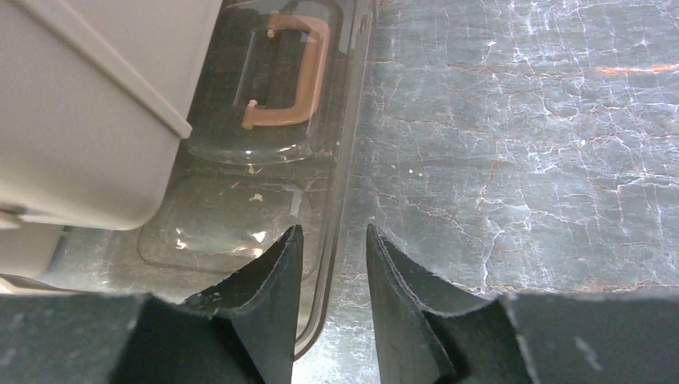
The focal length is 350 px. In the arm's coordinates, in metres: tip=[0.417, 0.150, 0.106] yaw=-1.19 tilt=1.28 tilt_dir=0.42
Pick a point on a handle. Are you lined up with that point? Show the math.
Handle: at (260, 116)
Spot straight below the gripper: (356, 271)
Error right in the picture ≈ -0.076 m
Error up in the picture ≈ 0.127 m
Picture right, in the arm's axes = (cos(yaw), sin(yaw)) = (cos(-1.19), sin(-1.19)) = (0.372, -0.928)
Picture up, in the arm's axes = (-sin(yaw), cos(yaw)) = (0.928, 0.372)
Move = error right · picture right + error up · picture up = -0.076 · (0.372, -0.928) + 0.127 · (0.928, 0.372) = (0.090, 0.118) m
New position = tip + move = (0.417, 0.150) + (0.090, 0.118) = (0.507, 0.268) m
Distance to move = √(0.090² + 0.118²) = 0.148 m
Lined up (within 0.02 m)? 0.148 ≥ 0.02, so no
